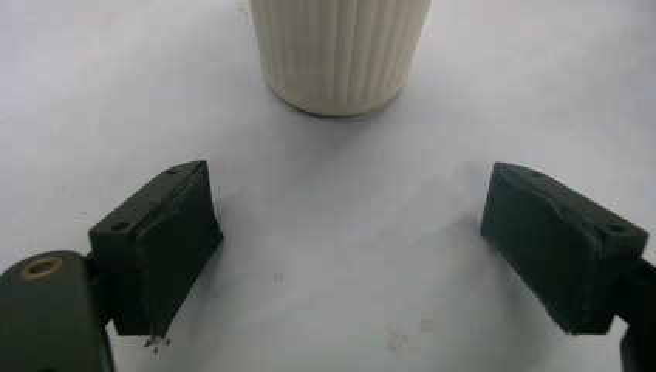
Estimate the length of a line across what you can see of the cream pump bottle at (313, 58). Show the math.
Real size ≈ 5.0 cm
Endpoints: (260, 58), (412, 58)
Size in the image = 412 − 260 = 152 px
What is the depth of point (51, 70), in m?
0.127
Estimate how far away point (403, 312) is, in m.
0.092
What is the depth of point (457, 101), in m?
0.125
